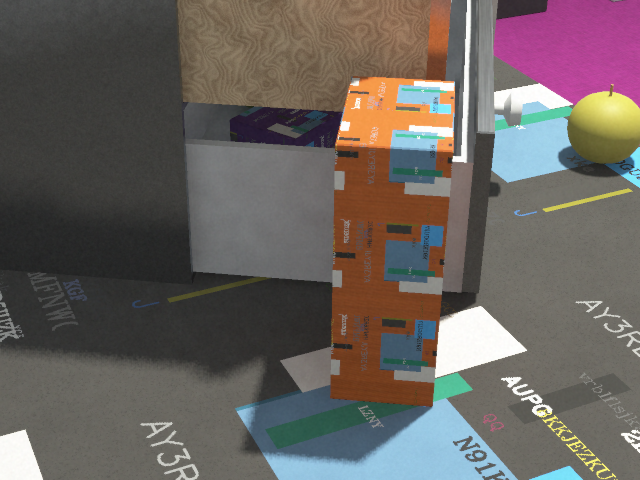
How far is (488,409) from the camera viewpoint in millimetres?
665

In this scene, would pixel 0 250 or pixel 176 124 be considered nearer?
pixel 176 124

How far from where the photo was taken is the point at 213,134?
3.198 feet

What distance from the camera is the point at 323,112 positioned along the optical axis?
0.948 metres

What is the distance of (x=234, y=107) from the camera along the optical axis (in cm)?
102.6

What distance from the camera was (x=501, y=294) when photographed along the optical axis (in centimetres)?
77.3

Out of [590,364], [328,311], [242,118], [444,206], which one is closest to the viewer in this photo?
[444,206]

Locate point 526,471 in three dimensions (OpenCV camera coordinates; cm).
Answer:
(11.7, 13.1, 61.8)

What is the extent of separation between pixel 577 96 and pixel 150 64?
6.796ft

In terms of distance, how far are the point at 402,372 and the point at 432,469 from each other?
6.3cm

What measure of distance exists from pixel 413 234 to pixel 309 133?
0.329 m

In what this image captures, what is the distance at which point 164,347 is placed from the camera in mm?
715

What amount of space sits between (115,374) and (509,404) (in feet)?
0.809

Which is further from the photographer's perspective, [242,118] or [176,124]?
[242,118]

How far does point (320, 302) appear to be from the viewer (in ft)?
2.501

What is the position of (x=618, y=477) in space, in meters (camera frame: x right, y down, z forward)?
(0.168, 0.134, 0.615)

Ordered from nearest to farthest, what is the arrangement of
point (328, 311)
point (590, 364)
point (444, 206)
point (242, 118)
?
1. point (444, 206)
2. point (590, 364)
3. point (328, 311)
4. point (242, 118)

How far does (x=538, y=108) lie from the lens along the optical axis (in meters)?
1.051

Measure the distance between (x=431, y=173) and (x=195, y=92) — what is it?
0.656ft

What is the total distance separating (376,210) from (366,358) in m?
0.101

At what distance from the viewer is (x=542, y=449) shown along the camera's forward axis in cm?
63.4

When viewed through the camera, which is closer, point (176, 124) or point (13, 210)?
point (176, 124)

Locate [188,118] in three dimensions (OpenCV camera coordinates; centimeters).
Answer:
(-11.0, -10.1, 91.1)
